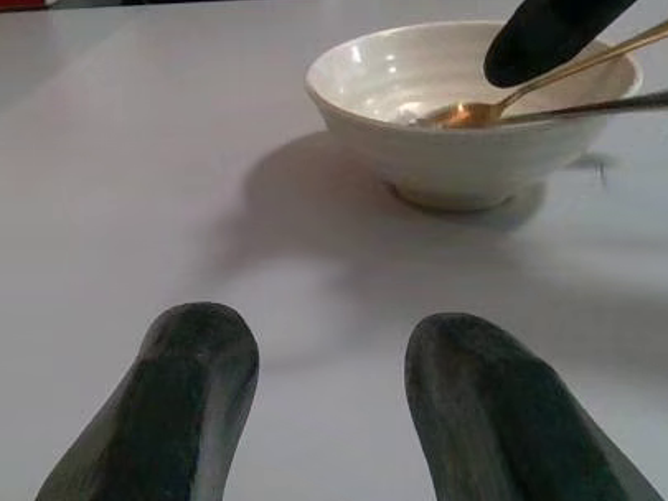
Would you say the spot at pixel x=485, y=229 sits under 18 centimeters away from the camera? No.
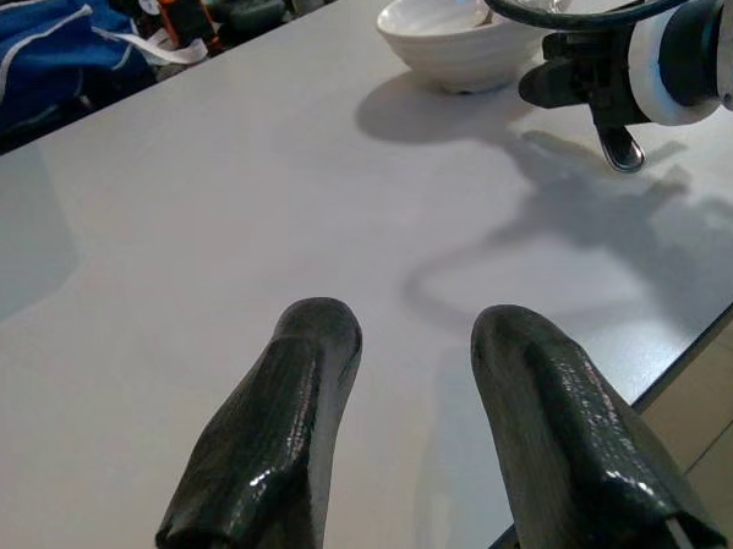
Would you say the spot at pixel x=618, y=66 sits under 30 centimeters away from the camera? Yes.
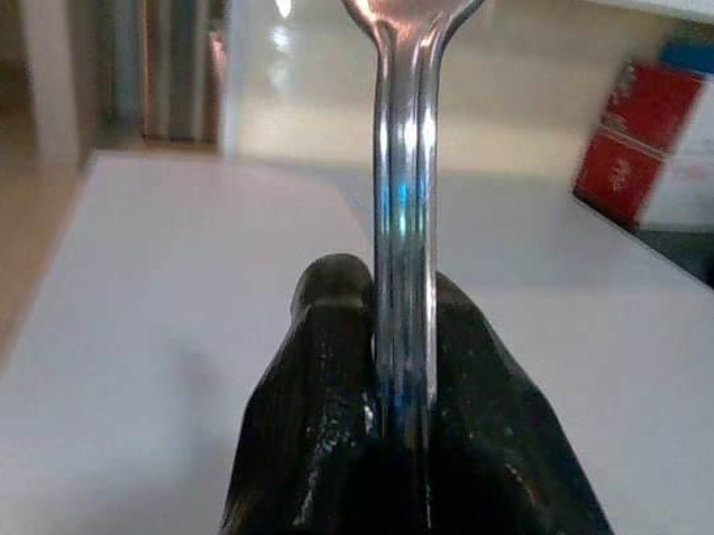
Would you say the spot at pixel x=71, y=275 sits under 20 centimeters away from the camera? No.
